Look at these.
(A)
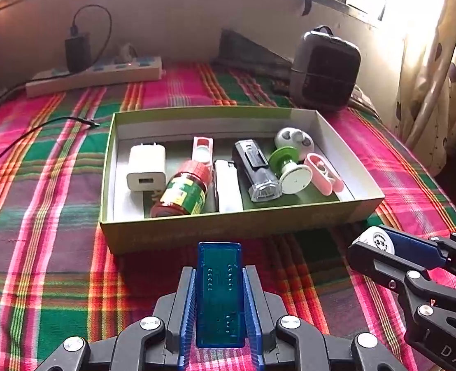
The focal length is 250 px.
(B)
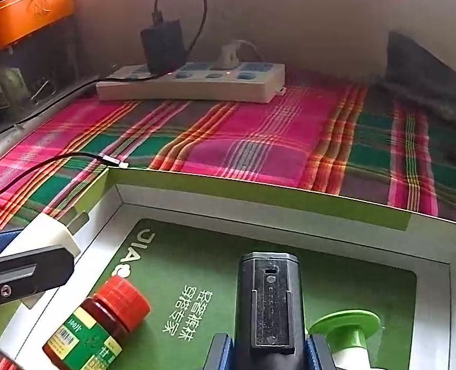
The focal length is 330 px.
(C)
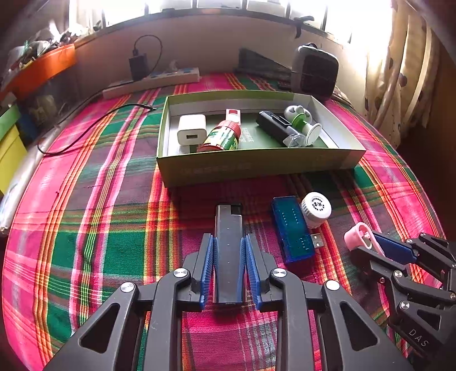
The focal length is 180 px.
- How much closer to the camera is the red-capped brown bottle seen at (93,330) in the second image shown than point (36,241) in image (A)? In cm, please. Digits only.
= 2
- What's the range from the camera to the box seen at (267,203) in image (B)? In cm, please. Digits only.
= 20
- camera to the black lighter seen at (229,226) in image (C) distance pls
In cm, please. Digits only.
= 13
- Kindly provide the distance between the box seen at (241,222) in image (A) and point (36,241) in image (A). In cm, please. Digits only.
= 16
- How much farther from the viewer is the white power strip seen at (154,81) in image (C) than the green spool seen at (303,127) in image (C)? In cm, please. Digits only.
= 13
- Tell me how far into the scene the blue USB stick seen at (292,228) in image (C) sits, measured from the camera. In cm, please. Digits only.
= 13
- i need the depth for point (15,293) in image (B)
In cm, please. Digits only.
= 11
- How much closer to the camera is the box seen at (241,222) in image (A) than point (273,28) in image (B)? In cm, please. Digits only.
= 25
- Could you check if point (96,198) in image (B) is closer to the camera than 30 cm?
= Yep.
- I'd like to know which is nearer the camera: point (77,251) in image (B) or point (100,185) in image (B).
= point (77,251) in image (B)
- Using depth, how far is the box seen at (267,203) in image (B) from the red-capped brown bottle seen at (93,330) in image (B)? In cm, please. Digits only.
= 12
